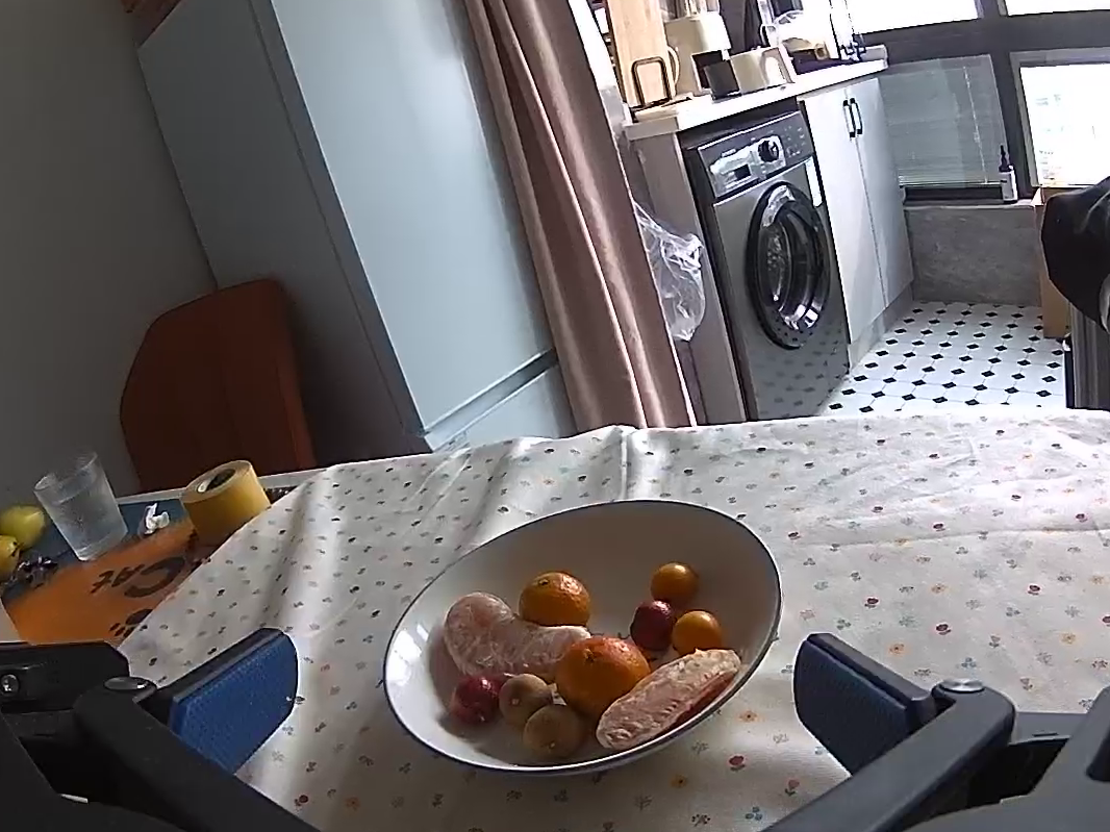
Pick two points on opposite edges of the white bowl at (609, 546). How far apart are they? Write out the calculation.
Real span ≈ 20.5 cm
Opposite edges: (389, 705), (778, 575)
Span in the image = √((778 - 389)² + (705 - 575)²) = 410 px
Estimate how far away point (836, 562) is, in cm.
42.0
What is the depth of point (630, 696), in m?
0.34
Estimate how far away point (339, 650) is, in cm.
48.5
